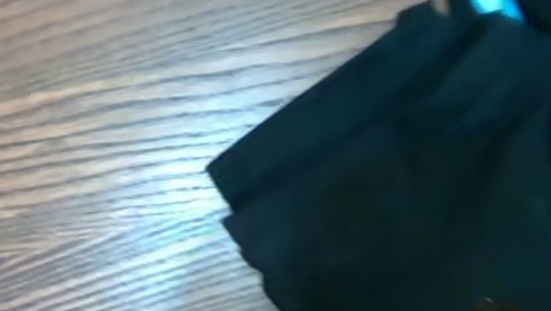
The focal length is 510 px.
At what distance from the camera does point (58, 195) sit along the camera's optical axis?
0.229m

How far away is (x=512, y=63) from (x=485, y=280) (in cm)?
9.5

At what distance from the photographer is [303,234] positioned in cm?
23.0

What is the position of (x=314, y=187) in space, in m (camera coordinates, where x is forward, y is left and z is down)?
(0.233, -0.017, 0.014)

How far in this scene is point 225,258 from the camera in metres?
0.228

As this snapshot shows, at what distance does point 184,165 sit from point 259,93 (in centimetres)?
4.9

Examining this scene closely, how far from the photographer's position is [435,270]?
227 millimetres

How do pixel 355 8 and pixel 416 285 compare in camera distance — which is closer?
pixel 416 285

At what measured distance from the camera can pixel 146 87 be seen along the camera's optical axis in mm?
238

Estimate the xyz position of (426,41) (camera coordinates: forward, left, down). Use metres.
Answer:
(0.243, -0.069, -0.053)

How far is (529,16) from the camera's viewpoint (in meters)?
0.236

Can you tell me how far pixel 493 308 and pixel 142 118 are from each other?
18.1 cm

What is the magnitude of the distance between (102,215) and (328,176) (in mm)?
105

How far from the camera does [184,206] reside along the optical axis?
230 mm

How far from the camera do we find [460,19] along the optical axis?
9.55 inches

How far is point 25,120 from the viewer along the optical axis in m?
0.234

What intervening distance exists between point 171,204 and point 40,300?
0.073m

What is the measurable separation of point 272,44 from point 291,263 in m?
0.102

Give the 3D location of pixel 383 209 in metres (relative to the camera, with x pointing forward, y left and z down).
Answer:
(0.232, -0.047, 0.024)
